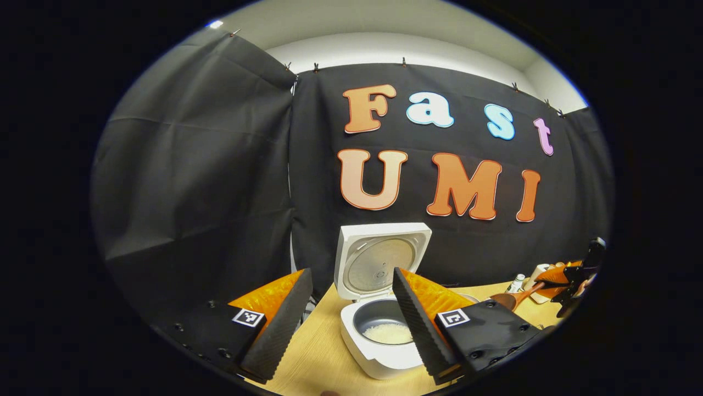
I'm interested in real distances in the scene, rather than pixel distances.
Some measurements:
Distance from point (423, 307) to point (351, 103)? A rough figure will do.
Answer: ~1004mm
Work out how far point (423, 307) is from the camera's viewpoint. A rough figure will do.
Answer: ~80mm
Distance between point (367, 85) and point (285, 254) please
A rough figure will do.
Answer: ~1180mm
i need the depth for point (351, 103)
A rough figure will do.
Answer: ~826mm
